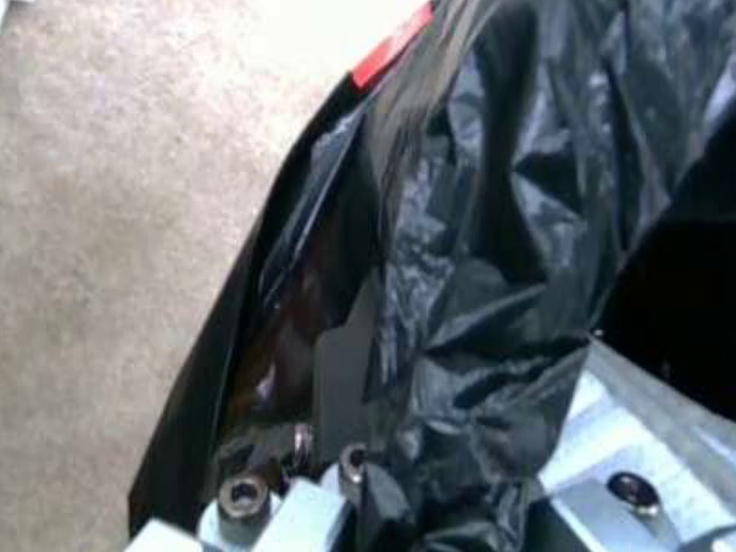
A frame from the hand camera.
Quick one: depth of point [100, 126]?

~572mm.

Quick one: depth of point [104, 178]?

~547mm.

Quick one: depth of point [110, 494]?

~418mm.

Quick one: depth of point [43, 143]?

~529mm.

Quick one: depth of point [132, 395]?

~462mm.

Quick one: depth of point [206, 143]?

~636mm.

